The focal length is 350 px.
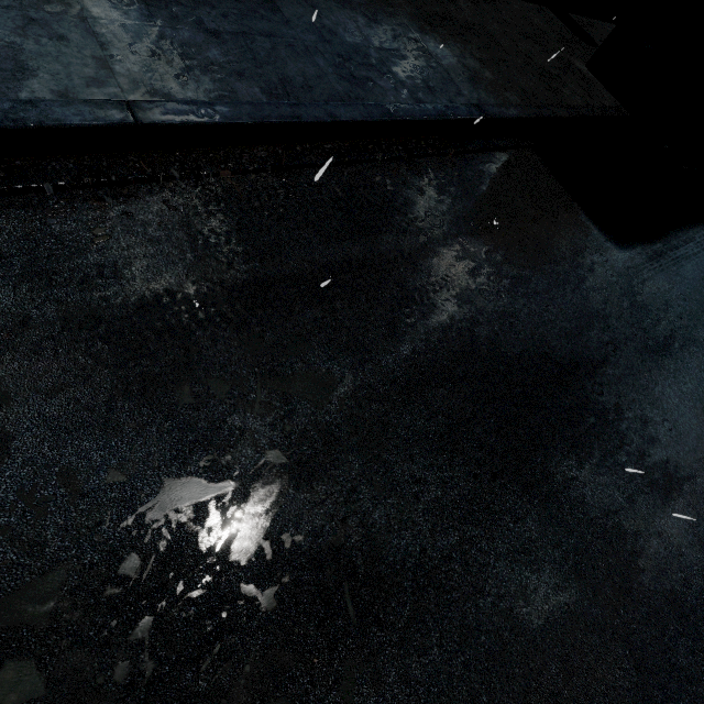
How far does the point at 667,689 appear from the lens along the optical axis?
290 centimetres

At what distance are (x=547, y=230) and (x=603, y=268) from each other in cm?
106

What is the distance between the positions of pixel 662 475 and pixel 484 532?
2.56 metres

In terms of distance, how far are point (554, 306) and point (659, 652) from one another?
355 centimetres

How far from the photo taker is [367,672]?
2.29 m

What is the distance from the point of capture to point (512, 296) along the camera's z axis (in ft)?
14.4

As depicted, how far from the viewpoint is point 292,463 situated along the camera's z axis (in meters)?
2.68

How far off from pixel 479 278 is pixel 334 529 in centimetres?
327

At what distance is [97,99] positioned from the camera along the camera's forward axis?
317 cm

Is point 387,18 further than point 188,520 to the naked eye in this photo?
Yes

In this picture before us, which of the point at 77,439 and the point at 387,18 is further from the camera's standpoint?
the point at 387,18

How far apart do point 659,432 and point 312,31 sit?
7006 millimetres

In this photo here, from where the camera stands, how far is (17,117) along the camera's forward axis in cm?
282

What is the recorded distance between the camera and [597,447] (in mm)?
3793

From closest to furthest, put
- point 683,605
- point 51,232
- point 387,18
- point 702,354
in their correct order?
point 51,232 → point 683,605 → point 702,354 → point 387,18

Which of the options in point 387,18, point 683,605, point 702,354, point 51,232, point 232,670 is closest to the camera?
point 232,670

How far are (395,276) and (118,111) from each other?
3.00 meters

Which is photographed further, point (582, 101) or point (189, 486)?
point (582, 101)

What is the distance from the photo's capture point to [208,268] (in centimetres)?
314

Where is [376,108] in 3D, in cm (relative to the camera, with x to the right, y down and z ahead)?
(33, -322, 465)

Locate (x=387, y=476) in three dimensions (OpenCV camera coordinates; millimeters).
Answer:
(293, 1022, 2881)

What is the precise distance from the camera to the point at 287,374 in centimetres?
297

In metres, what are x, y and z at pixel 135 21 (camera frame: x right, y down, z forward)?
(-2.35, -3.59, 3.83)
